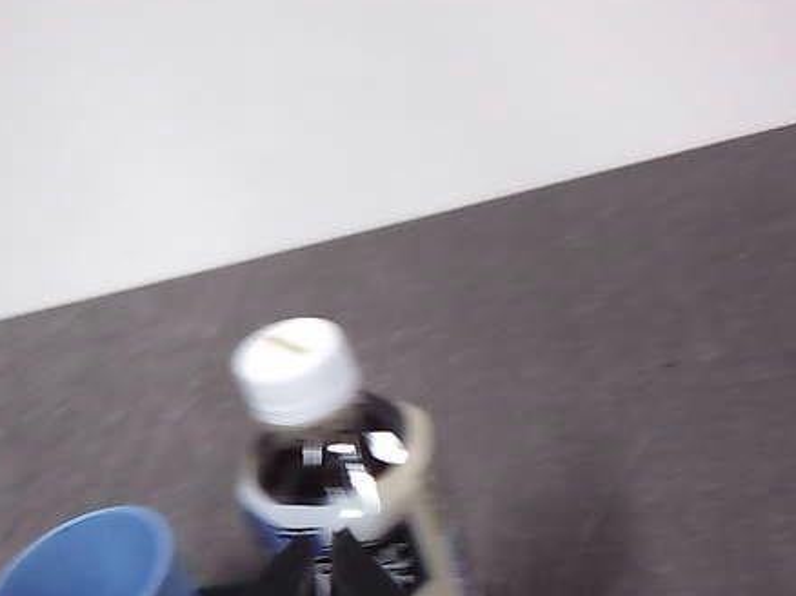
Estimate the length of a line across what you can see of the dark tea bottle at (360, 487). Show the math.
Real size ≈ 5.5 cm
Opposite edges: (249, 518), (430, 468)
Size in the image = √((430 − 249)² + (518 − 468)²) = 188 px
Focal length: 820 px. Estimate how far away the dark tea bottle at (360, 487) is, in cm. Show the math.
Distance = focal length × real size ÷ size in the image = 820 × 5.5 ÷ 188 = 24.0 cm
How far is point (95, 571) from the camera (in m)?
0.369
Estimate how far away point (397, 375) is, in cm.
57.1
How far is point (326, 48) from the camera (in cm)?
68.2
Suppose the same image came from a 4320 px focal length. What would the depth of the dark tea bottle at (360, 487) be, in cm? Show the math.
Distance = focal length × real size ÷ size in the image = 4320 × 5.5 ÷ 188 = 126.4 cm
